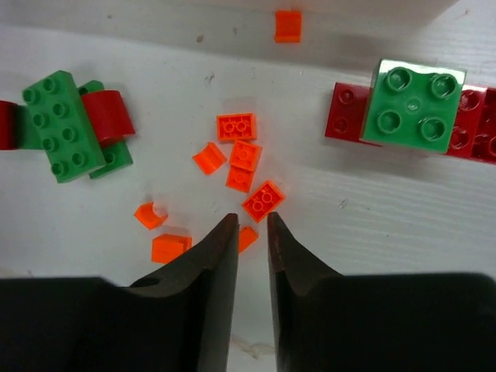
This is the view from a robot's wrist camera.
Query: Determine how far the end effector tips are from the green brick at (x=62, y=125). Reply in plain English.
Result: Around 13.8 centimetres to the green brick at (x=62, y=125).
Query: Determine how far the end effector tips are from the red arch at (x=106, y=114). Reply in plain English.
Result: Around 12.8 centimetres to the red arch at (x=106, y=114).
